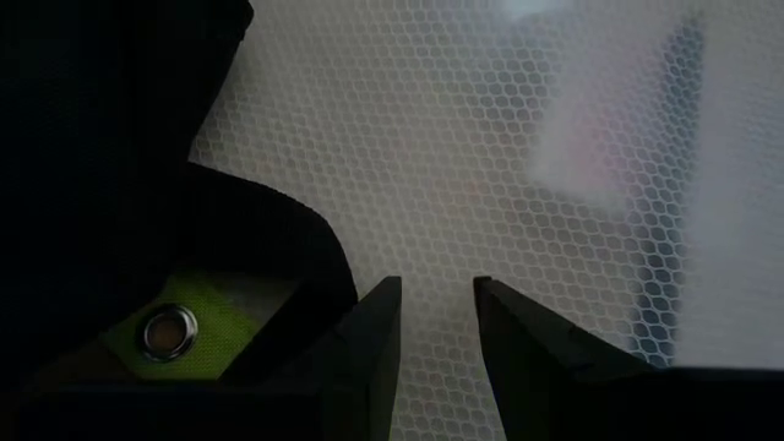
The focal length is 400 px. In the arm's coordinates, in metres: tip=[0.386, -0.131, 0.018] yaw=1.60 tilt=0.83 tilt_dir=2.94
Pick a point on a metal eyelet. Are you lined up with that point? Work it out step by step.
Metal eyelet: pixel (168, 330)
Spot straight below the gripper: (419, 304)
Offset right in the image: about -0.069 m
Offset up in the image: about -0.010 m
Image right, in the arm's axes = (cos(yaw), sin(yaw)) = (cos(1.60), sin(1.60)) = (-0.029, 1.000)
Image up, in the arm's axes = (-sin(yaw), cos(yaw)) = (-1.000, -0.029)
Move = offset right * image right + offset up * image up = -0.069 * (-0.029, 1.000) + (-0.010) * (-1.000, -0.029) = (0.012, -0.069) m
Target = tip + move = (0.386, -0.131) + (0.012, -0.069) = (0.398, -0.200) m
Distance to move = sqrt(0.012^2 + (-0.069)^2) = 0.070 m
Lined up (within 0.02 m)? 0.070 >= 0.02, so no
